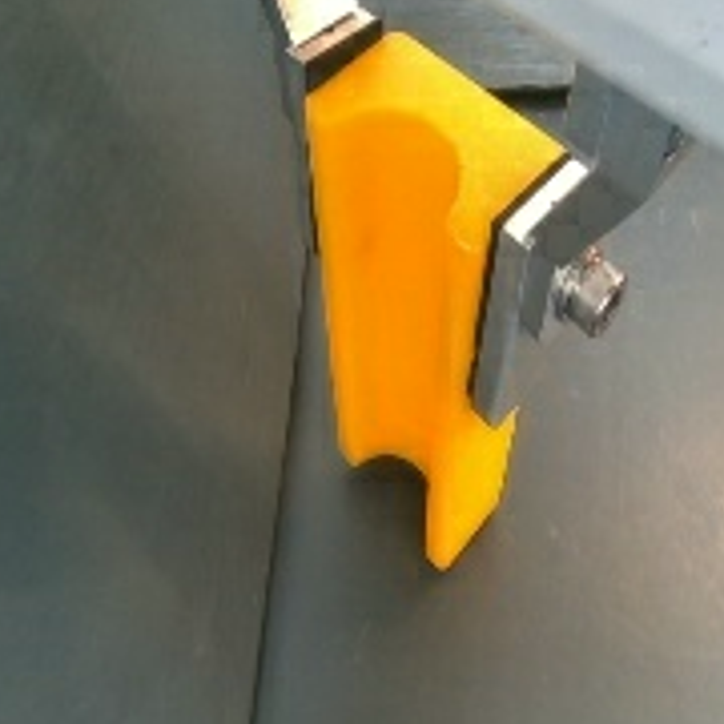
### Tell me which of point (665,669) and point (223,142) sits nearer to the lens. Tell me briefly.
Going with point (665,669).

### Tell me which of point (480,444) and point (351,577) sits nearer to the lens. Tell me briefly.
Going with point (480,444).

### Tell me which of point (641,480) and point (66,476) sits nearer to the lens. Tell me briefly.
Going with point (66,476).

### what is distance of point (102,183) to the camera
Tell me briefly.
0.194 m.

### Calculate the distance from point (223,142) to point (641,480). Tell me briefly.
Approximately 0.175 m.

